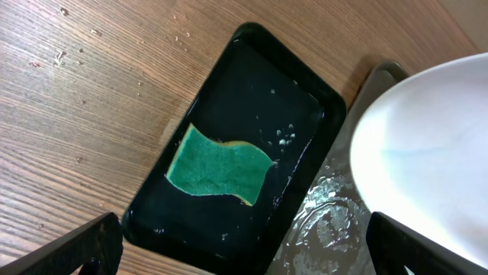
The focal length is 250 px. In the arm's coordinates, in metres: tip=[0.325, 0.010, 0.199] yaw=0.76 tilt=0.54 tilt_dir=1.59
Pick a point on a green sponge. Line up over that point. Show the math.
Green sponge: pixel (216, 168)
Where the gripper would land: (176, 154)
Offset right in the image ≈ 0.049 m
Offset up in the image ≈ -0.020 m
Image right, in the arm's axes = (cos(yaw), sin(yaw)) = (cos(0.76), sin(0.76)) = (0.725, 0.689)
Image up, in the arm's axes = (-sin(yaw), cos(yaw)) = (-0.689, 0.725)
Move = offset right · image right + offset up · image up = 0.049 · (0.725, 0.689) + (-0.020) · (-0.689, 0.725) = (0.049, 0.019) m
Target = tip + move = (0.325, 0.010) + (0.049, 0.019) = (0.374, 0.029) m
Length of the move = √(0.049² + 0.019²) = 0.053 m
Lined up before moving (within 0.02 m)? 0.053 ≥ 0.02, so no
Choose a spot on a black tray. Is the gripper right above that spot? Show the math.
Black tray: pixel (263, 94)
Where the gripper would land: (176, 154)
Offset right in the image ≈ 0.113 m
Offset up in the image ≈ 0.075 m
Image right, in the arm's axes = (cos(yaw), sin(yaw)) = (cos(0.76), sin(0.76)) = (0.725, 0.689)
Image up, in the arm's axes = (-sin(yaw), cos(yaw)) = (-0.689, 0.725)
Move = offset right · image right + offset up · image up = 0.113 · (0.725, 0.689) + 0.075 · (-0.689, 0.725) = (0.030, 0.132) m
Target = tip + move = (0.325, 0.010) + (0.030, 0.132) = (0.355, 0.142) m
Length of the move = √(0.030² + 0.132²) = 0.135 m
Lined up (within 0.02 m)? 0.135 ≥ 0.02, so no
